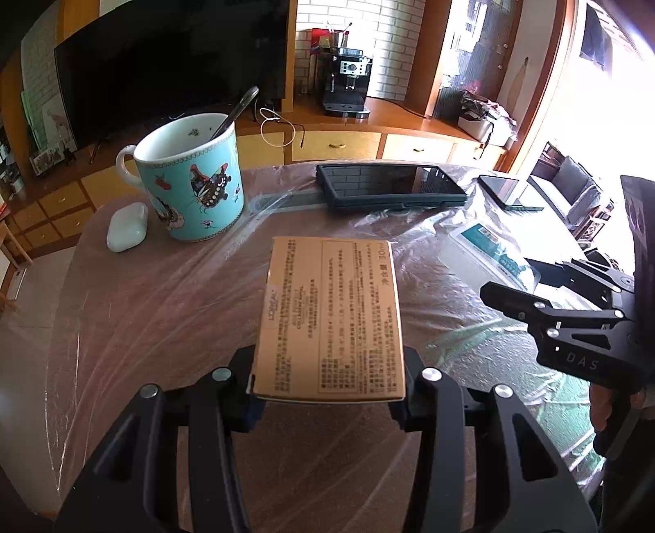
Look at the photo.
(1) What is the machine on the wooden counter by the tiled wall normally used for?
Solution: It looks like a coffee machine, which is normally used for brewing coffee.
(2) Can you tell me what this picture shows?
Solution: A black gripper reaches over a plastic-covered round table holding a small cardboard box, a turquoise mug and some dark devices, with a large TV and wooden cabinets behind.
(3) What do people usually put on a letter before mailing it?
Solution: A postage stamp
(4) Please report the distance between the lens and the point at (276, 144).
Solution: 39.9 inches.
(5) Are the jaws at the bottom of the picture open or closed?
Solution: They are partly open, with a cardboard box between them.
